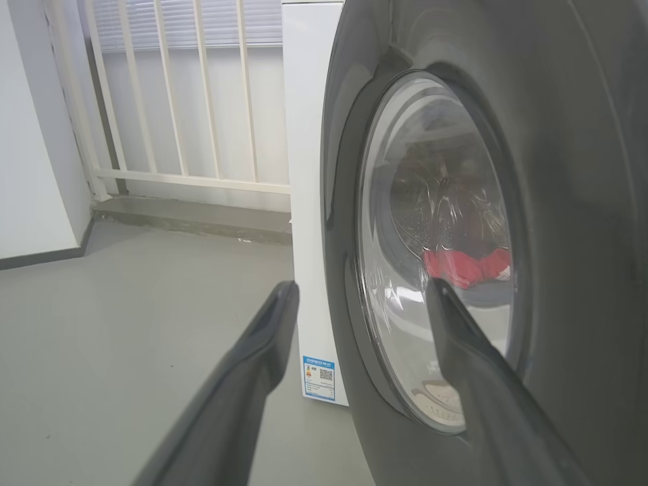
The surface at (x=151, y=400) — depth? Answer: 0.73 metres
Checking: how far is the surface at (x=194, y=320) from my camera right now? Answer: 0.98 metres
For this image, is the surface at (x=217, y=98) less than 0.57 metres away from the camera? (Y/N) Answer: N
